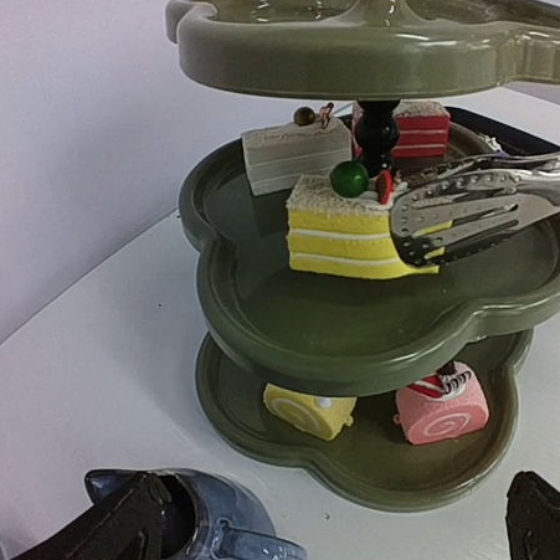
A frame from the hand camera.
How far apart are the fingertips and the jug seen at [221, 544]? A rough figure will do. Answer: 12 centimetres
How close are the fingertips to the yellow cake seen at [318, 415], distance-wise? A rough figure will do. Answer: 17 centimetres
